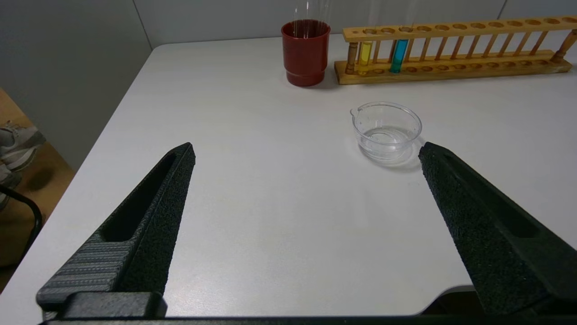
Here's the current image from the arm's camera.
Question: What distance separates the point at (292, 116) from the camera?
Answer: Somewhere near 451 mm.

Question: Length of the straight line joining the point at (381, 177) and the point at (298, 139)?
Answer: Best guess: 126 mm.

Question: What is the Euclidean distance between the point at (403, 76) and the point at (253, 207)?
Answer: The distance is about 352 mm.

Question: Would you say the point at (298, 139) sits under 200 mm away from the camera?
Answer: No

Question: Report the depth value at the point at (403, 76).
Answer: That's 501 mm.

Question: which of the point at (103, 220) and the point at (145, 218) does the camera see from farther away
Answer: The point at (103, 220), by depth.

Question: I'd like the distance from the camera to the point at (381, 177).
Answer: 361 mm.

Question: Please report the distance between the lens and the point at (253, 207).
Answer: Somewhere near 340 mm.

